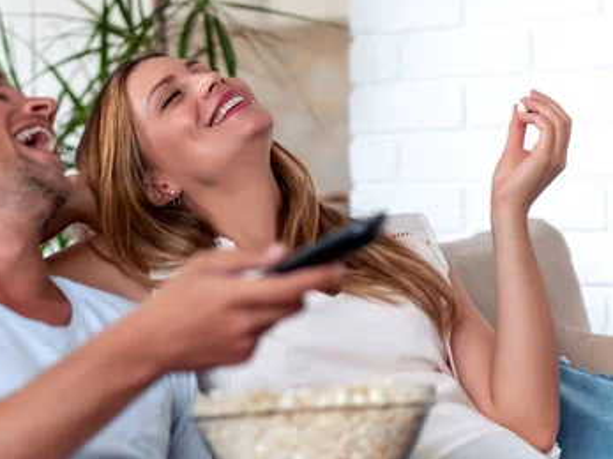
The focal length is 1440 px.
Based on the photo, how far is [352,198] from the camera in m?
3.17

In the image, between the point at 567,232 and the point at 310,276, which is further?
the point at 567,232

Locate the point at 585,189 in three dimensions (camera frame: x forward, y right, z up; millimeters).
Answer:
(2955, 567, 81)

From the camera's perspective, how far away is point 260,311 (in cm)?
101

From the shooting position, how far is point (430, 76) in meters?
3.08

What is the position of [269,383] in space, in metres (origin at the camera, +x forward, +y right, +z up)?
(1.68, -0.04, -0.18)

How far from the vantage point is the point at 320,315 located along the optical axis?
1744 mm

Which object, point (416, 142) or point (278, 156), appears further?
point (416, 142)

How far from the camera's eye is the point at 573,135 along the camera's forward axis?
2.96 metres

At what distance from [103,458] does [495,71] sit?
189 centimetres

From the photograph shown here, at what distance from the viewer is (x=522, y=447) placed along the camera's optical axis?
1627mm

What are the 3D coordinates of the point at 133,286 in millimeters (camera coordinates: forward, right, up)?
(1719, -207, -69)

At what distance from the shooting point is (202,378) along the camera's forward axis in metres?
1.65

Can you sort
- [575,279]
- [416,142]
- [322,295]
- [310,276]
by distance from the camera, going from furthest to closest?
[416,142] > [575,279] > [322,295] > [310,276]

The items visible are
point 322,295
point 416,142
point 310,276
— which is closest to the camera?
point 310,276

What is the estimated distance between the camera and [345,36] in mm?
5026

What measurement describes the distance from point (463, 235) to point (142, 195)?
1.27 m

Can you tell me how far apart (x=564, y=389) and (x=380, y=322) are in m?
0.40

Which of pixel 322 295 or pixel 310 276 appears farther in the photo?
pixel 322 295

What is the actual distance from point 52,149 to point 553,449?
0.78 metres

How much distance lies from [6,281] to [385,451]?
1.63 ft

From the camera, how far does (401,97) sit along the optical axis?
122 inches

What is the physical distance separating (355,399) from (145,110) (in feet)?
3.03
